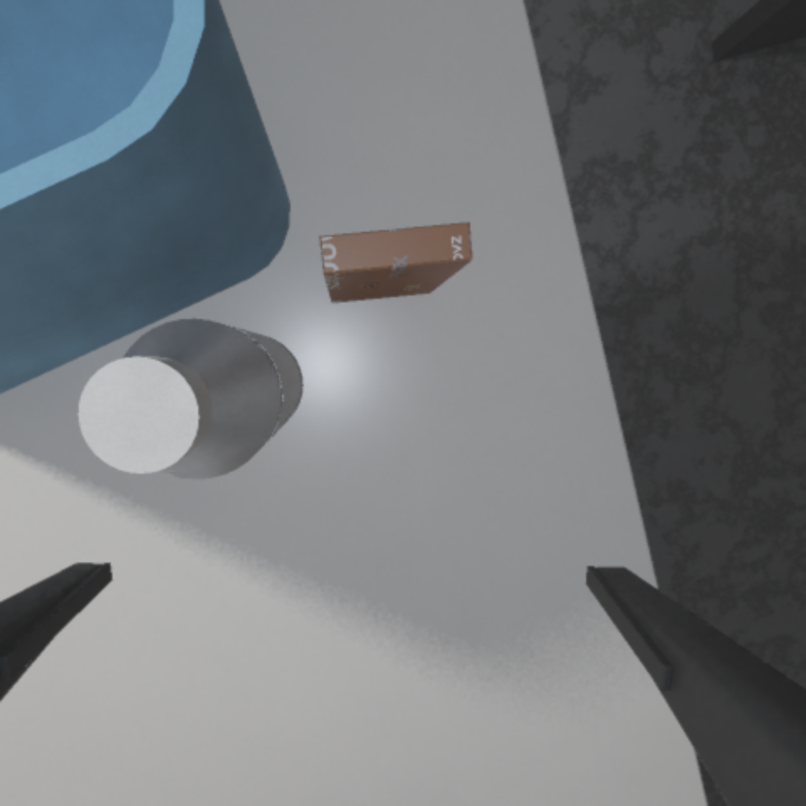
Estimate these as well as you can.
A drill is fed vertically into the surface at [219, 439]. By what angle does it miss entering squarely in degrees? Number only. 64
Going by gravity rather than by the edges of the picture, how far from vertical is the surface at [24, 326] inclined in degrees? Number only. 0
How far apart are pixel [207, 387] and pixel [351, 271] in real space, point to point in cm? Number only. 7.0
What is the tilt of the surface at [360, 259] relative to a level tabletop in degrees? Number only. 1
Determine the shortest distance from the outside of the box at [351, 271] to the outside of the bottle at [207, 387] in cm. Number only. 3.5
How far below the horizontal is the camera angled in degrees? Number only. 82
